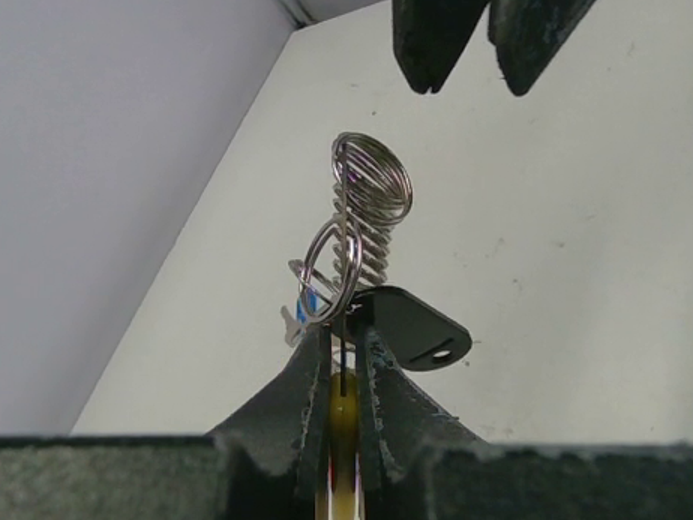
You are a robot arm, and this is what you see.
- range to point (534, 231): 17.9 inches
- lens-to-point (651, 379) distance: 13.6 inches
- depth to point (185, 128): 31.8 inches
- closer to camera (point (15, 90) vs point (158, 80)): point (15, 90)
